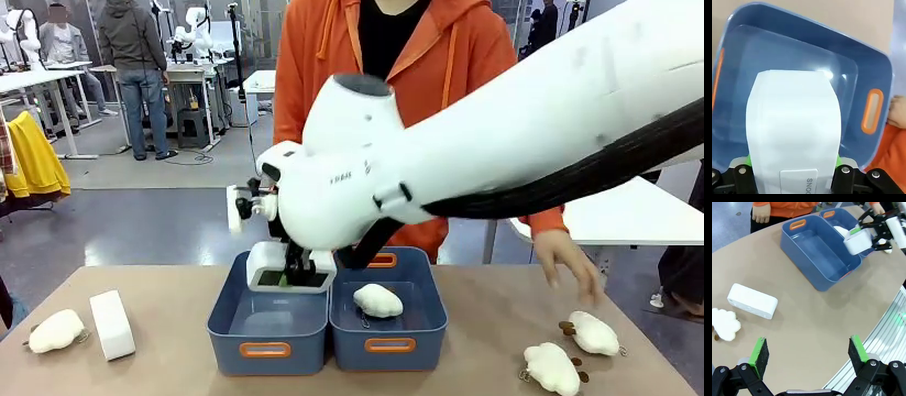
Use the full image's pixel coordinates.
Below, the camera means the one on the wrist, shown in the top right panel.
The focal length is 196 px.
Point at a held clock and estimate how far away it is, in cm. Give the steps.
Pixel: (793, 126)
Endpoints: (747, 142), (839, 142)
Size in pixels = 839 - 747 = 92 px
True size: about 4.4 cm
Depth = focal length * true size / size in pixels = 196 * 4.4 / 92 = 9.4 cm
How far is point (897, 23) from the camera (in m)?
1.627
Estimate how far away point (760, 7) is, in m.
0.215
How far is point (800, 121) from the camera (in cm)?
8.6
